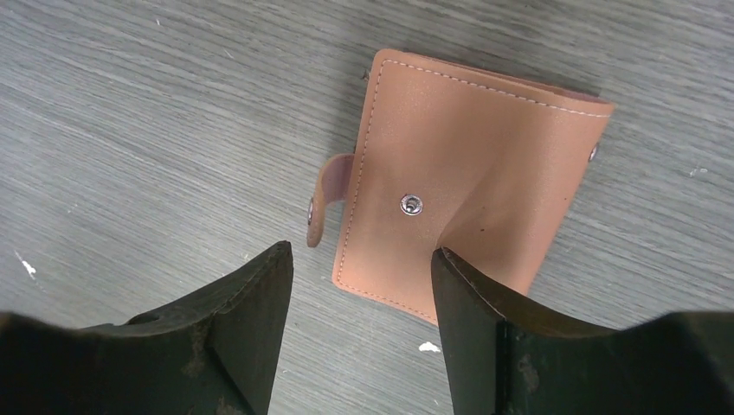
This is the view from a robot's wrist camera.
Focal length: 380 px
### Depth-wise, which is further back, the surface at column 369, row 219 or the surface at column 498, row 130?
The surface at column 369, row 219

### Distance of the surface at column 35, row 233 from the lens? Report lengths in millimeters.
243 mm

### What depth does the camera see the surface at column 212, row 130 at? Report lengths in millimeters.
172 mm

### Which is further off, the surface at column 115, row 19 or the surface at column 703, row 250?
The surface at column 115, row 19

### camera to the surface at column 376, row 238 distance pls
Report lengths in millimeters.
151 mm

